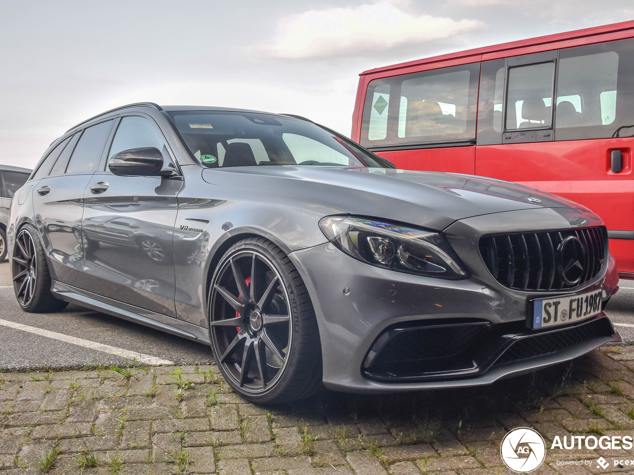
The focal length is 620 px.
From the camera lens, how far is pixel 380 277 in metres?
2.38

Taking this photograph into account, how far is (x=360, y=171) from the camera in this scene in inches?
127

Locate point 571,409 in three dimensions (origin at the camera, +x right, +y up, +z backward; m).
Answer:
(1.14, -0.77, -2.80)

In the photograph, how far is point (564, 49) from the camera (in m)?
5.34

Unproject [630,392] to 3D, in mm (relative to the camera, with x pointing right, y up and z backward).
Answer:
(1503, -745, -2990)

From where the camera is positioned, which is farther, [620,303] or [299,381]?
[620,303]

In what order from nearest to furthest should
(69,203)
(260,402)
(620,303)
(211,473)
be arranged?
1. (211,473)
2. (260,402)
3. (69,203)
4. (620,303)

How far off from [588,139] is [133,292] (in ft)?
12.4

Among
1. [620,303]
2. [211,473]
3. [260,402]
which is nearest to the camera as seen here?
[211,473]

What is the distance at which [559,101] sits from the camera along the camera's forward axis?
533 cm

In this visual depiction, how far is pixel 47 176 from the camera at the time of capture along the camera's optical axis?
204 inches

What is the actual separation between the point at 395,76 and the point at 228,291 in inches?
168

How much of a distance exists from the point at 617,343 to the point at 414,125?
10.6 feet

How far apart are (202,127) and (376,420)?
2.07 meters

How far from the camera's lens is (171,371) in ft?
11.1

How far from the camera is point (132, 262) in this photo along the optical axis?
3.67m

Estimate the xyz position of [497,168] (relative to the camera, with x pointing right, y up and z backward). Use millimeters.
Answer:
(1629, 627, -5626)

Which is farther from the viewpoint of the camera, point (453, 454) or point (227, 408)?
point (227, 408)

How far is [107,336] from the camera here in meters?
4.24

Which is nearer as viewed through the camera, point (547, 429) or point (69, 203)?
point (547, 429)

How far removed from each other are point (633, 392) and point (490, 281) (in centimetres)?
116

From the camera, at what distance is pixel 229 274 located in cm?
299

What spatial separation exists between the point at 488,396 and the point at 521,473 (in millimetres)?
701
